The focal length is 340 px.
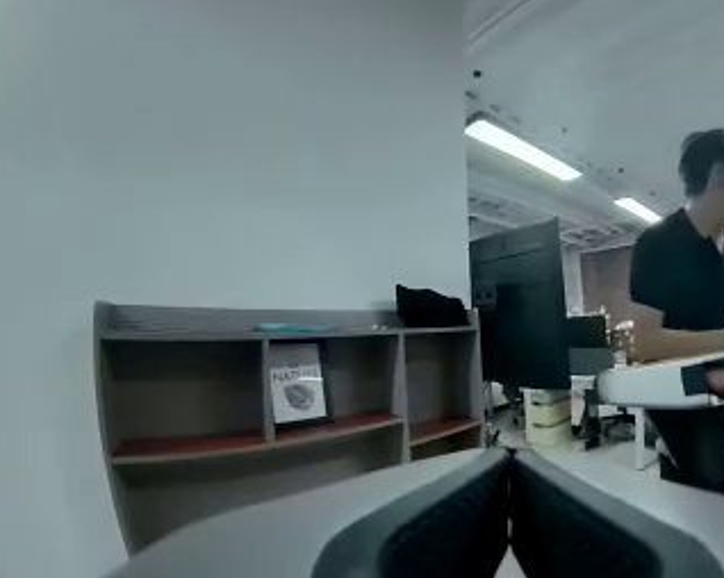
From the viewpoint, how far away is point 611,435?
8.630 ft

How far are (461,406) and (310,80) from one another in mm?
1050

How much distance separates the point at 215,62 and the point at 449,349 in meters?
1.029

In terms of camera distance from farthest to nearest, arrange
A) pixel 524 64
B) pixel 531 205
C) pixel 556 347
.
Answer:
1. pixel 531 205
2. pixel 524 64
3. pixel 556 347

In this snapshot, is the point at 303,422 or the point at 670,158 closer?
the point at 303,422

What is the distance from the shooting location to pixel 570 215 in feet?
11.383

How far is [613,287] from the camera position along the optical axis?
3.324 meters

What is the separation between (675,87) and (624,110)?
0.430m

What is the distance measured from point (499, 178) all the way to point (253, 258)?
3041mm

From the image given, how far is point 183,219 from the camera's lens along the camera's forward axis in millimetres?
792

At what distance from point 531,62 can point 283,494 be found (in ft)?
7.863

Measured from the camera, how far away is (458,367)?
1.009 m

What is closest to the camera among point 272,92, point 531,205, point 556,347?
point 272,92

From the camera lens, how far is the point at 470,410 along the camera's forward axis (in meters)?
0.959

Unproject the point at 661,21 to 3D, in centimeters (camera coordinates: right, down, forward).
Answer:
(142.5, -150.1, 107.0)

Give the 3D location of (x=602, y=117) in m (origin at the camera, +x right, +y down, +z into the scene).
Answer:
(1.733, -1.383, 2.026)

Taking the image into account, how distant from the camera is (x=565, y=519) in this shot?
0.066 metres

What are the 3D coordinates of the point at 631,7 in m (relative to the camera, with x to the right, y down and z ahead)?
(1.210, -1.499, 1.081)

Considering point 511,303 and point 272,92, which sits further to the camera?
point 511,303

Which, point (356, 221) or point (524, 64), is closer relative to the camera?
point (356, 221)

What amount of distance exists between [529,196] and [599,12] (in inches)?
90.11

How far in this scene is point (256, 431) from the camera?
2.574 ft

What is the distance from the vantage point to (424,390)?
1.000 metres
